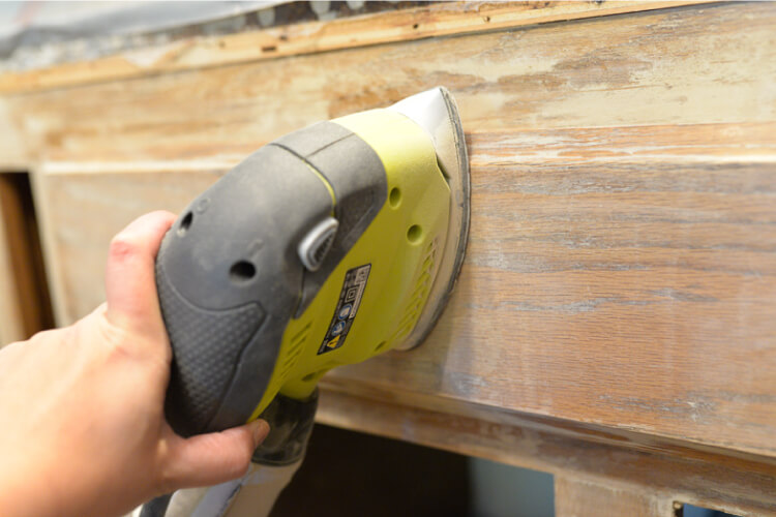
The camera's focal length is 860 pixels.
### How far off is pixel 392,375 from whoever took this picture?
A. 416mm
B. 294mm
C. 589mm
D. 208mm
A. 416mm

### Is it more than 600mm from the camera to the gray rubber grip at 256,268?
A. No
B. Yes
A. No

### The sander trigger switch — depth?
A. 307mm
B. 149mm
A. 307mm

### Which is closest to the camera between pixel 535,253 and pixel 265,91?
A. pixel 265,91
B. pixel 535,253
B. pixel 535,253

### Where along the depth axis is the black label on sander, counting from the camera?
A. 95mm
B. 181mm
C. 343mm
C. 343mm

### At what distance from the camera does the yellow-green plastic housing appear?
A. 243mm
B. 171mm
C. 347mm
C. 347mm

### For the log: distance between pixel 392,375 and the sander trigger switch at 318,243?
A. 505mm
B. 129mm
C. 65mm
D. 255mm
B. 129mm

